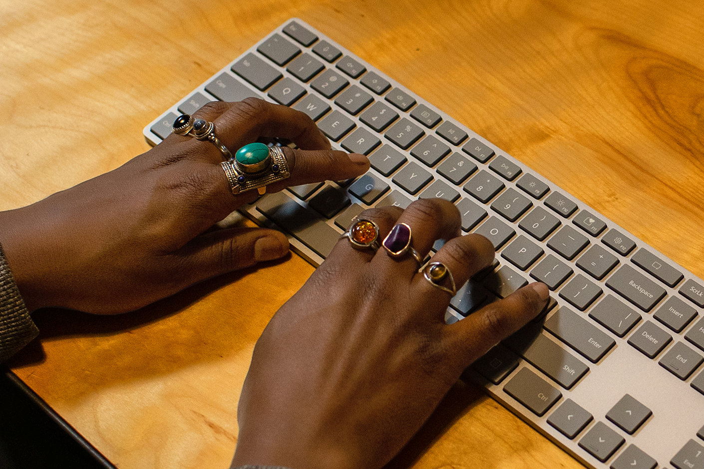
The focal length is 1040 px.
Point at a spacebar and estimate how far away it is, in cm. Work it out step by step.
Location: (300, 222)
Edge pixels: (261, 198), (334, 245)
Size in pixels = √((334 − 261)² + (245 − 198)²) = 87 px
Real size ≈ 4.6 cm
Distance = focal length × real size ÷ size in pixels = 1040 × 4.6 ÷ 87 = 55.0 cm
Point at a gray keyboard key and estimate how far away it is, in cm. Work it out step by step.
Location: (579, 334)
Edge pixels: (550, 316), (607, 351)
Size in pixels = √((607 − 550)² + (351 − 316)²) = 67 px
Real size ≈ 3.2 cm
Distance = focal length × real size ÷ size in pixels = 1040 × 3.2 ÷ 67 = 49.7 cm
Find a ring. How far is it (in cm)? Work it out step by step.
Location: (255, 168)
Edge pixels: (225, 176), (285, 159)
Size in pixels = √((285 − 225)² + (176 − 159)²) = 62 px
Real size ≈ 3.1 cm
Distance = focal length × real size ÷ size in pixels = 1040 × 3.1 ÷ 62 = 52.0 cm
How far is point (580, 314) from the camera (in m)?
0.508
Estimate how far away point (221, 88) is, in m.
0.597
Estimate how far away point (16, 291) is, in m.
0.502
